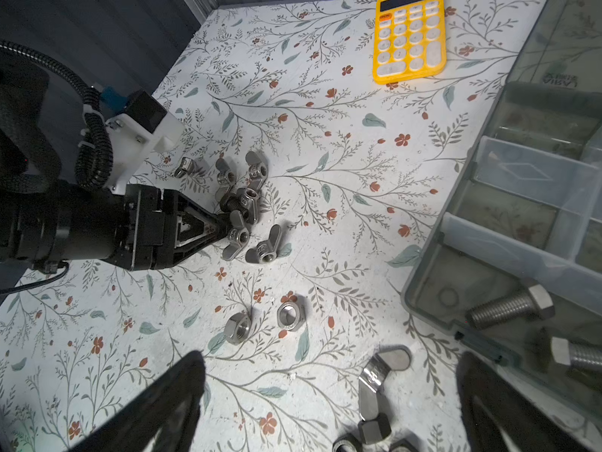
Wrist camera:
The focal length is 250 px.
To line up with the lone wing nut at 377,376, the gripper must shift right.
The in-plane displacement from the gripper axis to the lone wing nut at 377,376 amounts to 1.4 in to the right and 3.8 in down.
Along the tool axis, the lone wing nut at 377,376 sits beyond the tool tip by 2.3 in.
